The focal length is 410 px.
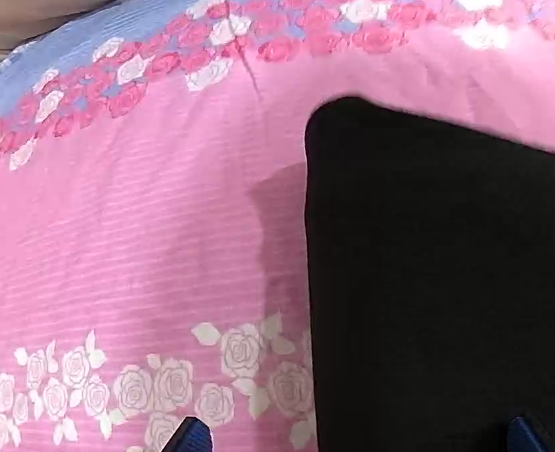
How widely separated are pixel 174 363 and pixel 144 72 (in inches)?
9.42

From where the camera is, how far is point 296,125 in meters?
0.24

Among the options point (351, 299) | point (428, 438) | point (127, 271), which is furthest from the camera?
point (127, 271)

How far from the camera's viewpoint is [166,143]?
263 millimetres

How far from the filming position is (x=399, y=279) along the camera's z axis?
145mm

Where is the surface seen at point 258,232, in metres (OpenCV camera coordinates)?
(-0.009, 0.003, 0.208)

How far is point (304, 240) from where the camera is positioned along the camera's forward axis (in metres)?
0.20

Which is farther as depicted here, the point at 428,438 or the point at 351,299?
the point at 351,299

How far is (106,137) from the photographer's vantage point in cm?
29.0

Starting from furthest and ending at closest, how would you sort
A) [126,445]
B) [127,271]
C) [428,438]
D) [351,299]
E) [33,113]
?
[33,113] > [127,271] > [126,445] > [351,299] > [428,438]

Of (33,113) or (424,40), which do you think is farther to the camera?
(33,113)

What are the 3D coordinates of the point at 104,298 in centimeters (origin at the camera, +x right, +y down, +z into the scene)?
(-10.0, 3.6, 21.9)

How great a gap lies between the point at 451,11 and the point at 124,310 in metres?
0.29

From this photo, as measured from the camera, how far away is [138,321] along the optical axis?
20.5 cm

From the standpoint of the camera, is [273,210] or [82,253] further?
[82,253]

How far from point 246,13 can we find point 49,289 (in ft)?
0.83

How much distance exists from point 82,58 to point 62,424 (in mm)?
349

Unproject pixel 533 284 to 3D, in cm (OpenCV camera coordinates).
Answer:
(9.2, 1.9, 12.8)

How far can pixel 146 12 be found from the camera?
0.38 metres

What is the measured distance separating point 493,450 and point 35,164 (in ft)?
1.22

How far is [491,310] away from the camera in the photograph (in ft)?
0.42

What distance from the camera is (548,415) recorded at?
0.10m

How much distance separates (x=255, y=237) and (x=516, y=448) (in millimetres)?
151
